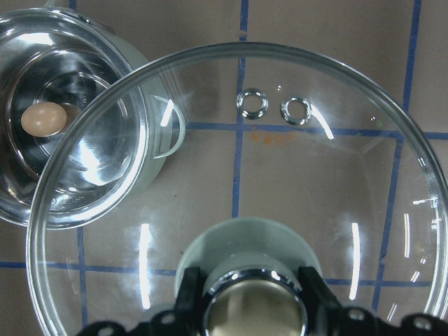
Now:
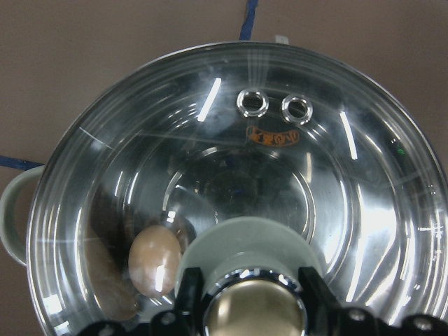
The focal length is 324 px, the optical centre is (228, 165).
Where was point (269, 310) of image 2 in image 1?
moved
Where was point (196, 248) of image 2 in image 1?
moved
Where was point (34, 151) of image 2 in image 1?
out of view
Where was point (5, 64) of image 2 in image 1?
out of view
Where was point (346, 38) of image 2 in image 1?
out of view
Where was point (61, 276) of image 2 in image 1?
out of view
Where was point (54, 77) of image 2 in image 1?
out of view
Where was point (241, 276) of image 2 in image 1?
moved
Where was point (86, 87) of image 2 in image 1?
out of view
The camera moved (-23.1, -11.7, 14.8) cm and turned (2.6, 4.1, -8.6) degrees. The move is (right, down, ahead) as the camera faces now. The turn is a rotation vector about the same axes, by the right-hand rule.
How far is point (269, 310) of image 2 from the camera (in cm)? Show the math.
Same point in image 1: it moved, so can't triangulate
Estimated depth: about 12.5 cm
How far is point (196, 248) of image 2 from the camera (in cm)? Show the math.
Same point in image 1: it moved, so can't triangulate
Estimated depth: about 15.7 cm
